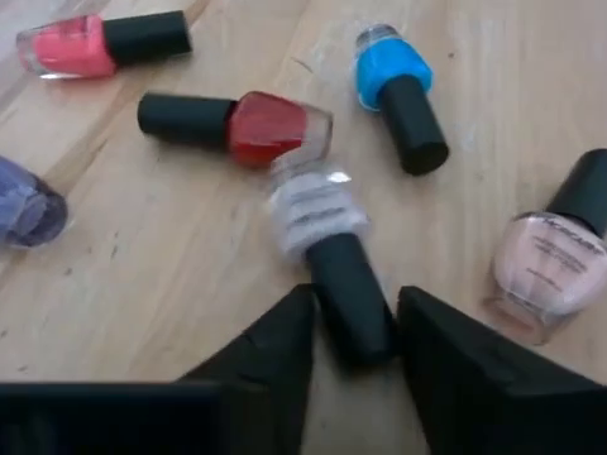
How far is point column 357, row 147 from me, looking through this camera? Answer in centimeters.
13.0 centimeters
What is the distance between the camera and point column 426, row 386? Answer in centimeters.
8.3 centimeters
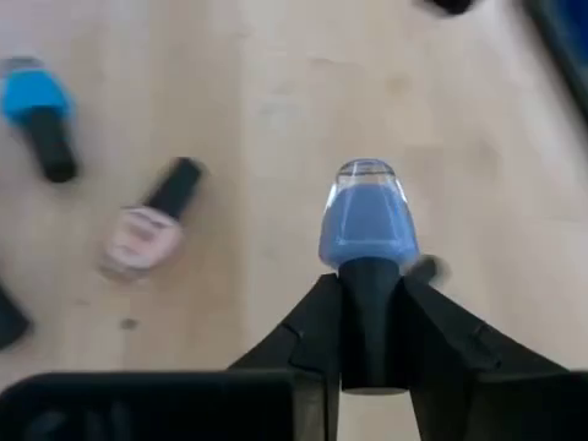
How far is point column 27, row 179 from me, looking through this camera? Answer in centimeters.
17.7 centimeters
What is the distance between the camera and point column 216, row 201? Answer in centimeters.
19.6 centimeters
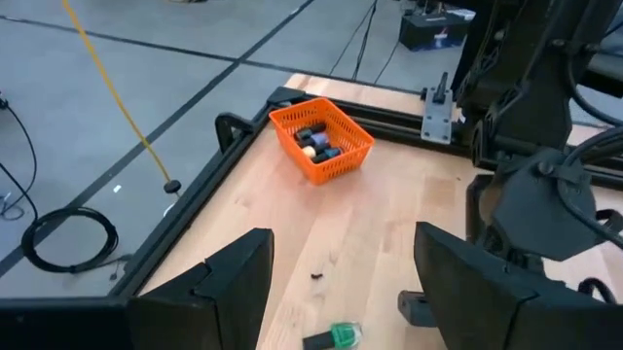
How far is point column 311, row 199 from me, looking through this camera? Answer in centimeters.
46.7 centimeters
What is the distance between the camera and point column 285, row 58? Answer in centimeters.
262.4 centimeters
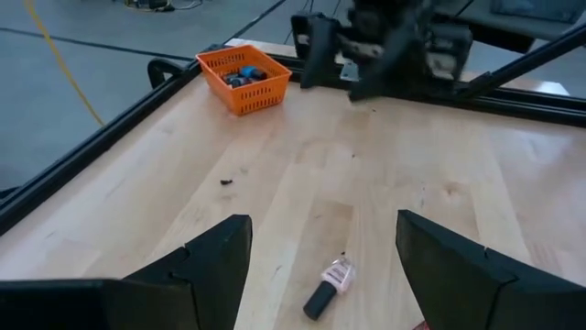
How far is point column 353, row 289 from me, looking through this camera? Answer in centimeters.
27.3 centimeters
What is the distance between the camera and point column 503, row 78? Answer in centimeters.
47.5 centimeters
